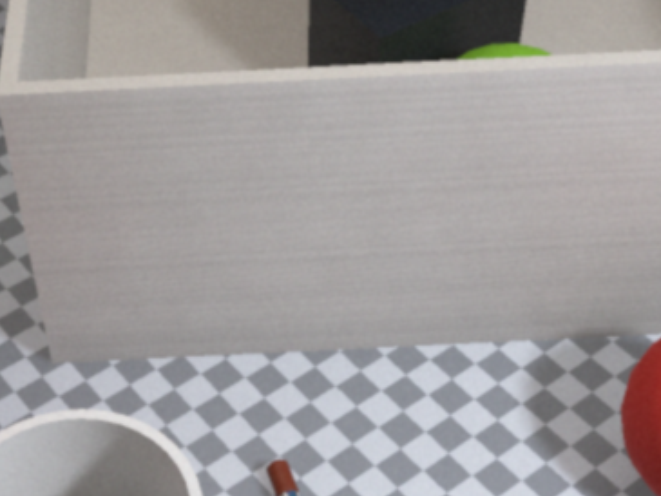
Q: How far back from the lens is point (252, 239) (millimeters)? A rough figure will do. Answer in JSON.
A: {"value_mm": 422}
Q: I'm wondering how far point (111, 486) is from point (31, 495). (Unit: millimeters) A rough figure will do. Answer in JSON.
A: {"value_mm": 22}
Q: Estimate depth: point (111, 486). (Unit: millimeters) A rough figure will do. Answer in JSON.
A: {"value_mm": 369}
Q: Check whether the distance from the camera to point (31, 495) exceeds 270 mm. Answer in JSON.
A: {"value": true}
